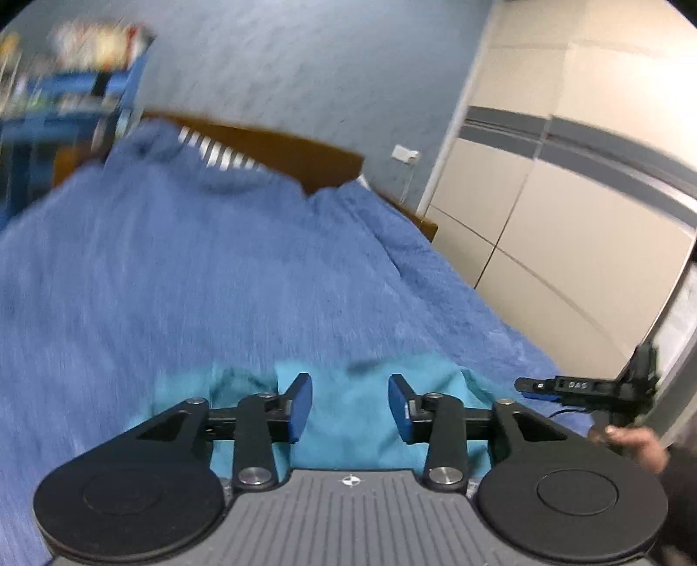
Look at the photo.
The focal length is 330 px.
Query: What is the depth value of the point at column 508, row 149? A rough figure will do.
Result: Looks like 1.68 m.
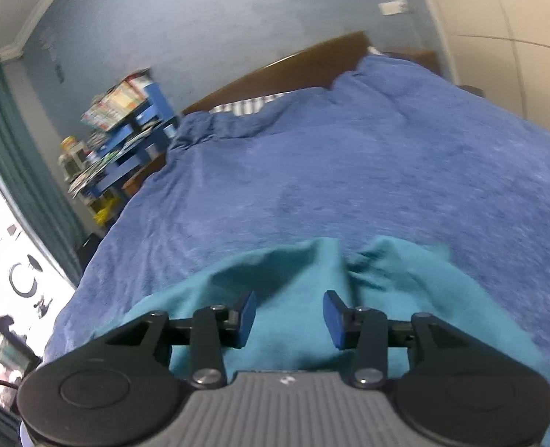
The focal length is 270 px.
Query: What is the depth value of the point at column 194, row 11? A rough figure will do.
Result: Looks like 1.57 m.
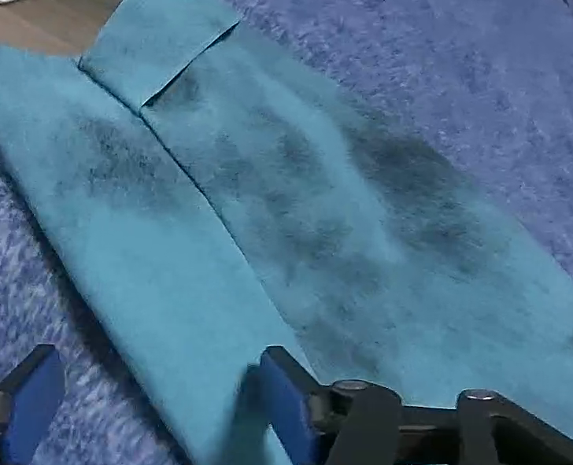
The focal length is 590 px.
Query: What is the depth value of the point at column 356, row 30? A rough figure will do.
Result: Looks like 0.47 m.
